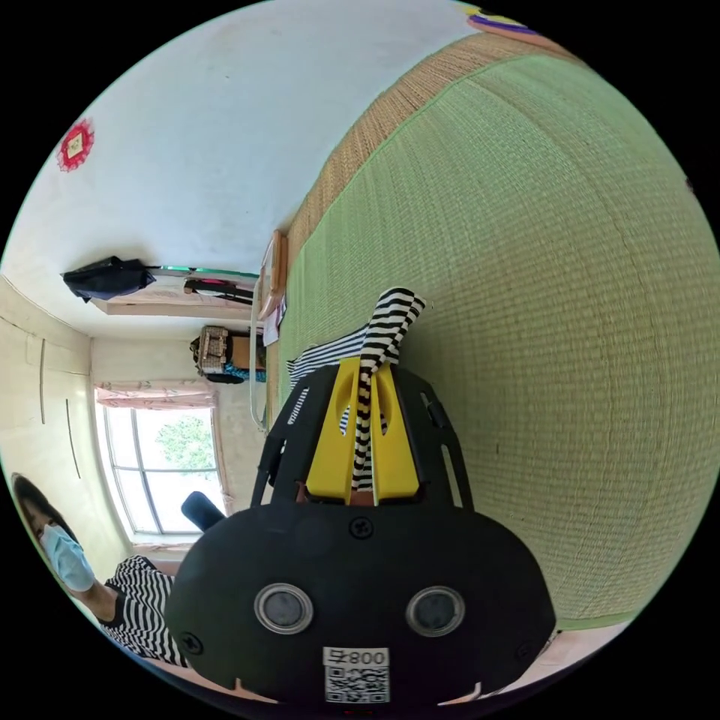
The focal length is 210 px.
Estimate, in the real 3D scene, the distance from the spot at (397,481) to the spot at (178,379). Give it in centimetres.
401.6 centimetres
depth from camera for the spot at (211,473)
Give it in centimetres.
285.6 centimetres
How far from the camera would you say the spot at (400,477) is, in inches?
2.5 inches
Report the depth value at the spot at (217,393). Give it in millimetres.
3062 millimetres
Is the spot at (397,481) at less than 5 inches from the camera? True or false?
true
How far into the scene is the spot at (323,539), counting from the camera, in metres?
0.042 metres
